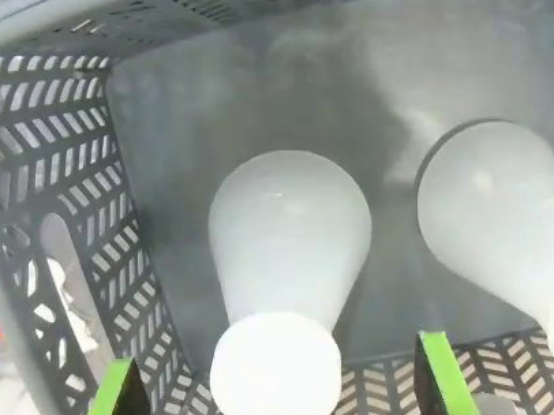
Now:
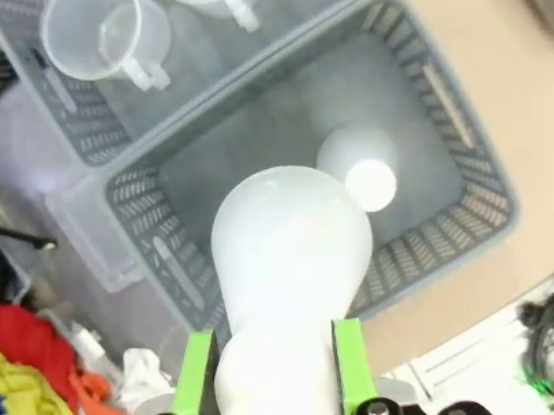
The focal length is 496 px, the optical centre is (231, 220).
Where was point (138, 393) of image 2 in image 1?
hidden
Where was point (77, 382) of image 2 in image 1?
out of view
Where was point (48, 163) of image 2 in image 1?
hidden
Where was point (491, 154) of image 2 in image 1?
out of view
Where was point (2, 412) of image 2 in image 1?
out of view
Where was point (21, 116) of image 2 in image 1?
out of view
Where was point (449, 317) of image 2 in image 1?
out of view
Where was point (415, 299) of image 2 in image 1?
out of view
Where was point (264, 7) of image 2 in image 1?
out of view
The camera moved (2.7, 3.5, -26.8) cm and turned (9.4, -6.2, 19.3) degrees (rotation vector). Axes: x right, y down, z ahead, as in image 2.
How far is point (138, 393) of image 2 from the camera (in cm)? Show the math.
In image 1: hidden, so can't triangulate
Depth ≈ 157.9 cm
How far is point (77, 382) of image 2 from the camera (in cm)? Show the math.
In image 1: out of view, so can't triangulate
Depth ≈ 141.8 cm
